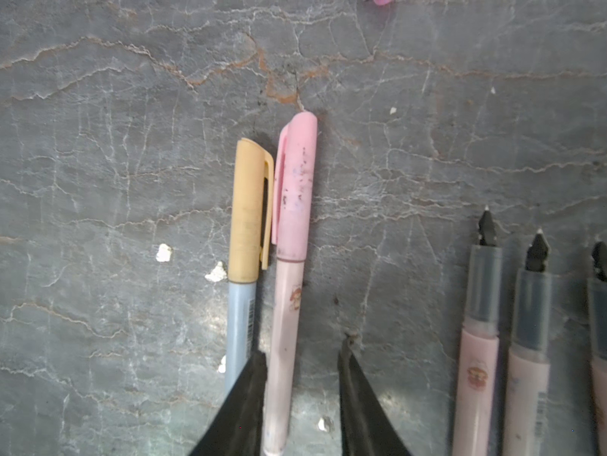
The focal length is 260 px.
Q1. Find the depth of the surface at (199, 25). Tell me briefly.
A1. Roughly 12 cm.

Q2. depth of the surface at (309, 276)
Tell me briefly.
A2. Somewhere near 12 cm.

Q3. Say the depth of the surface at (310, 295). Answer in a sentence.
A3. Its depth is about 12 cm.

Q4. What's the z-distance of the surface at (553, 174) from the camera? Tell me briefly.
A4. 11 cm, roughly.

